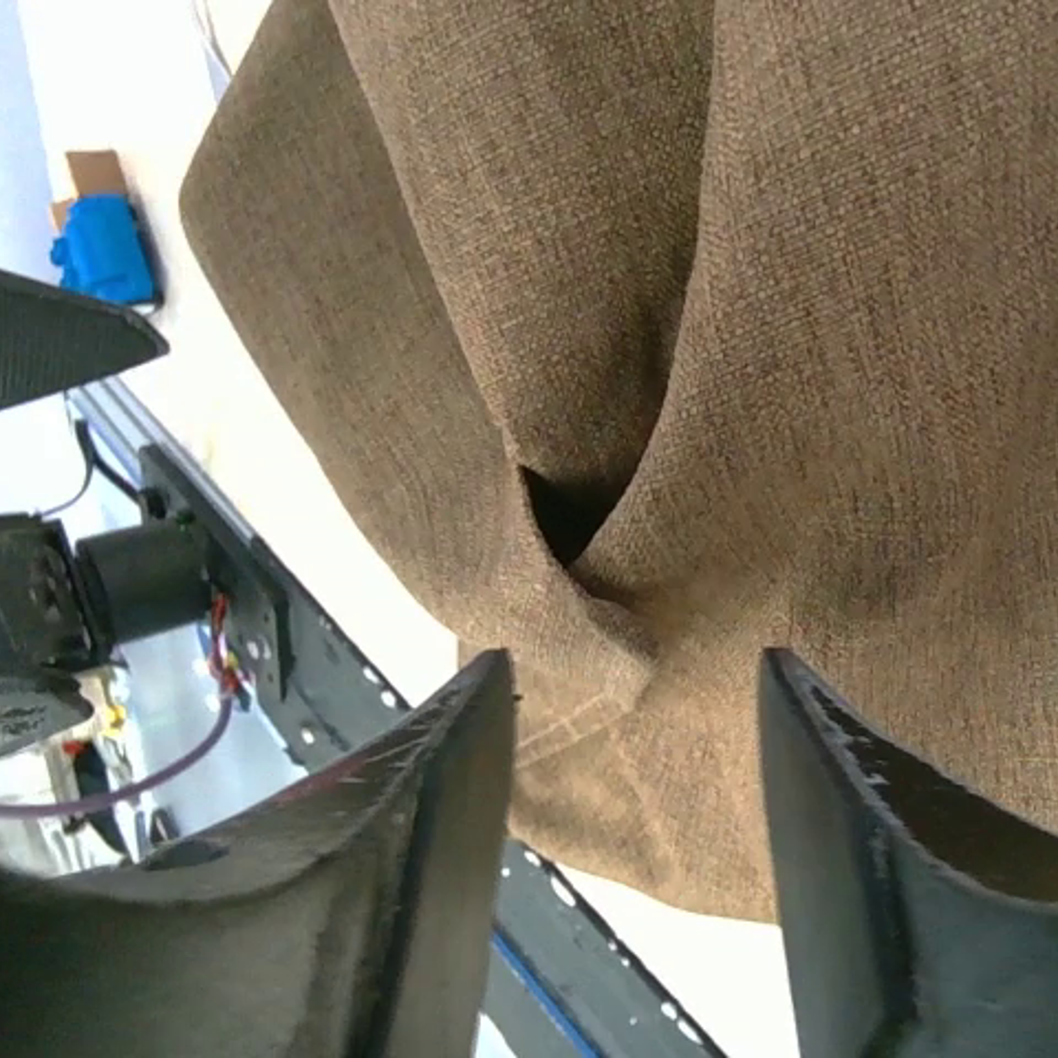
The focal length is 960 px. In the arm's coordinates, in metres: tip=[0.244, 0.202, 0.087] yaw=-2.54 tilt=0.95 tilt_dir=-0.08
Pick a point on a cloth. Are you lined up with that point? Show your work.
Cloth: at (618, 197)
Spot straight below the gripper: (849, 581)
Error right in the image: about -0.037 m
Error up in the image: about 0.069 m
Image right, in the arm's axes = (cos(yaw), sin(yaw)) = (cos(-2.54), sin(-2.54)) = (-0.824, -0.566)
Image up, in the arm's axes = (-sin(yaw), cos(yaw)) = (0.566, -0.824)
Move = error right * image right + error up * image up = -0.037 * (-0.824, -0.566) + 0.069 * (0.566, -0.824) = (0.070, -0.036) m
Target = tip + move = (0.244, 0.202) + (0.070, -0.036) = (0.314, 0.166) m
Distance to move = sqrt(0.070^2 + (-0.036)^2) = 0.079 m
Lined up (within 0.02 m)? 0.079 >= 0.02, so no
